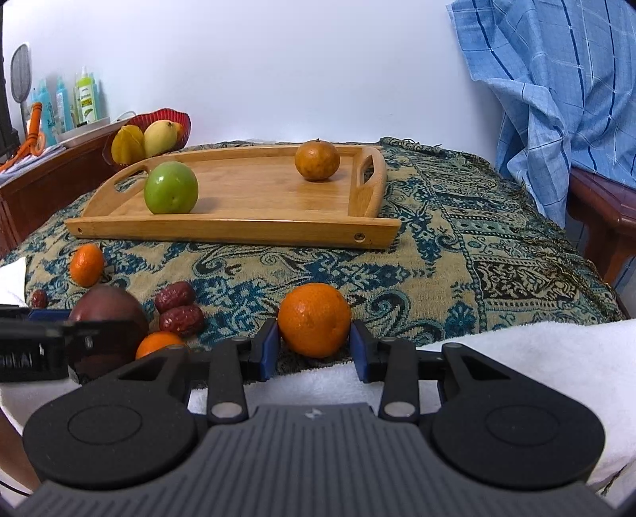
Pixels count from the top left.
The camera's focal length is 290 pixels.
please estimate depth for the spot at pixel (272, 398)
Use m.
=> About 0.122 metres from the camera.
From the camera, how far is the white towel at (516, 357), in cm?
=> Roughly 12.8 centimetres.
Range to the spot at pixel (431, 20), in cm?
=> That's 51.2 centimetres.
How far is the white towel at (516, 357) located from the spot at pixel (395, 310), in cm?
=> Roughly 8.6 centimetres in a straight line.
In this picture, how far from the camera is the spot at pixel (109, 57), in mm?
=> The camera is 632 millimetres from the spot at pixel (109, 57).
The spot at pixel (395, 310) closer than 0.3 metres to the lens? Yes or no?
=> Yes.
